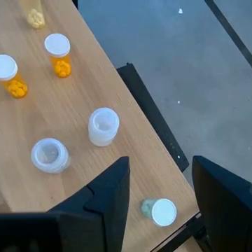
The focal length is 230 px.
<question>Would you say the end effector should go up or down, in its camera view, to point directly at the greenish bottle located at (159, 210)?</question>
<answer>For the fingers to point right at the greenish bottle located at (159, 210), the wrist-cam view says move down.</answer>
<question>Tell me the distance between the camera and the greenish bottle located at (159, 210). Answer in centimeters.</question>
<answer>The camera sees the greenish bottle located at (159, 210) at a depth of 22.7 cm.</answer>
